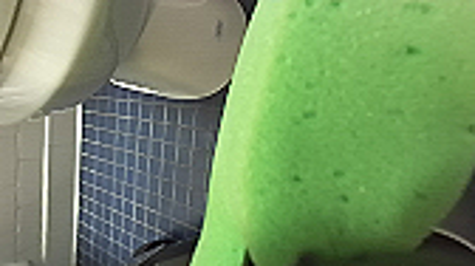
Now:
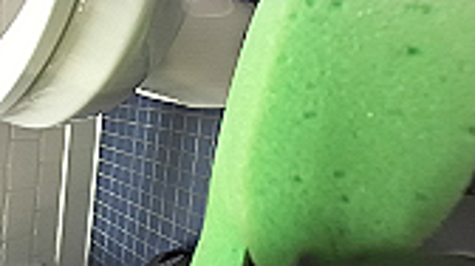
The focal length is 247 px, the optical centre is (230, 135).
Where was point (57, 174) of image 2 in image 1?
[38, 169]
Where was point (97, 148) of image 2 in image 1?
[79, 142]
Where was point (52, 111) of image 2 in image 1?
[15, 106]
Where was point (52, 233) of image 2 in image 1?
[37, 228]
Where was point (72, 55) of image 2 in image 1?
[26, 46]
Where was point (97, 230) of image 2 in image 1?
[83, 225]
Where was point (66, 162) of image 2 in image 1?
[46, 157]
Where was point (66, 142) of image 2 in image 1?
[46, 137]
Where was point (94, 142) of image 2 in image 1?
[75, 136]
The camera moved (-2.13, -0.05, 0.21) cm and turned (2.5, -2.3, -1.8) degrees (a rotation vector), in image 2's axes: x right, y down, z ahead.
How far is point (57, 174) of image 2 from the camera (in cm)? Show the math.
Match in image 1: (38, 169)
Lens distortion: small
Without the rotation = (38, 169) rotated by (-2.5, 2.3, 1.8) degrees = (51, 173)
Parallax in x = 51 − 57 = -6 px, too small to triangulate
Depth ≈ 82.2 cm
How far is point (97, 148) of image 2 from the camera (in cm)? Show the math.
Match in image 1: (79, 142)
Lens distortion: small
Without the rotation = (79, 142) rotated by (-2.5, 2.3, 1.8) degrees = (92, 148)
Parallax in x = 92 − 97 = -5 px, too small to triangulate
Depth ≈ 89.6 cm
